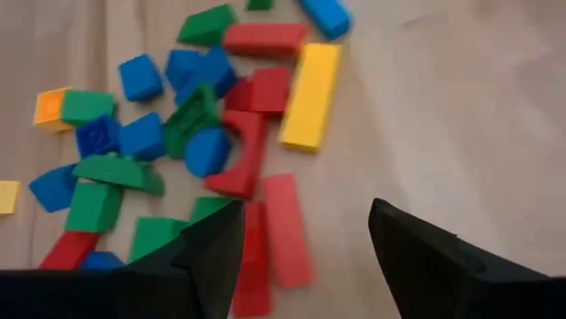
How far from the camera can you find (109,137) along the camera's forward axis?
245mm

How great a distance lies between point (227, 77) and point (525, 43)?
0.238 m

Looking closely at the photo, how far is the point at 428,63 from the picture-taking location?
0.756ft

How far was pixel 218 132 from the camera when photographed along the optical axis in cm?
21.5

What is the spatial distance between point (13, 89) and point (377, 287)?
416 mm

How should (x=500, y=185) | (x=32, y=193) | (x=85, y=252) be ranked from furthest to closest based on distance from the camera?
(x=32, y=193) > (x=85, y=252) > (x=500, y=185)

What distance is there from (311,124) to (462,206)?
0.118 m

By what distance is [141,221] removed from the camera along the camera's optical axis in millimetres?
205

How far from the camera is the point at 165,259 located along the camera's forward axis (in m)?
0.061

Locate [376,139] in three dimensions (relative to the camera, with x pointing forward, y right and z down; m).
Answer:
(0.219, 0.071, -0.016)

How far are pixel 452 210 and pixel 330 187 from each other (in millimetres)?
84

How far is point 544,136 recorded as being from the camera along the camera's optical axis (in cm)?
19.8

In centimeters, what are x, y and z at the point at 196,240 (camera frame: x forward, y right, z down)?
(7.0, -2.1, 2.0)

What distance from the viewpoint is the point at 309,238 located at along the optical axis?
20.5cm

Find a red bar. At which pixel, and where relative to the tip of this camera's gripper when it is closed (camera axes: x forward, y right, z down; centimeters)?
(287, 231), offset (8.9, -0.8, 3.1)

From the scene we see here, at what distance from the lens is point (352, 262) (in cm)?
19.5

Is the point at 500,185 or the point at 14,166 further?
the point at 14,166
